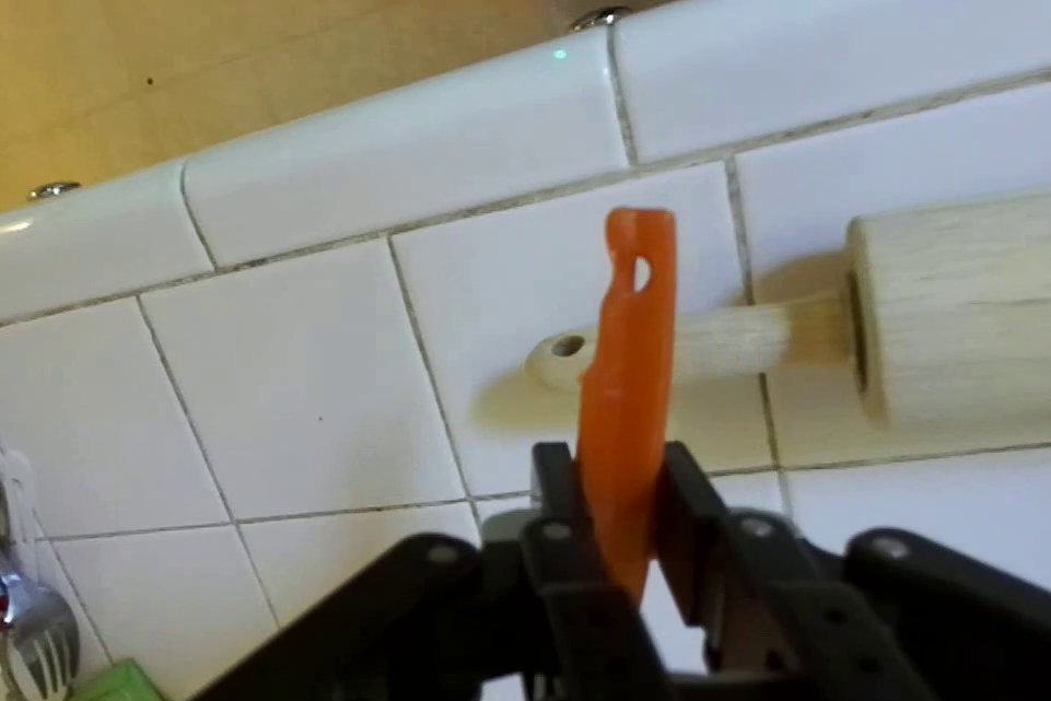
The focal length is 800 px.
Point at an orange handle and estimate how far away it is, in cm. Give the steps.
Position in the image: (626, 381)
Opposite edges: (581, 399), (666, 408)
Span in the image = sqrt((666 - 581)**2 + (408 - 399)**2) = 85 px
True span ~ 1.6 cm
Distance = focal length * true span / span in the image = 800 * 1.6 / 85 = 15.1 cm
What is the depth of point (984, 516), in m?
0.252
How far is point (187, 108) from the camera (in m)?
1.438
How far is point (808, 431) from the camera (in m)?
0.257
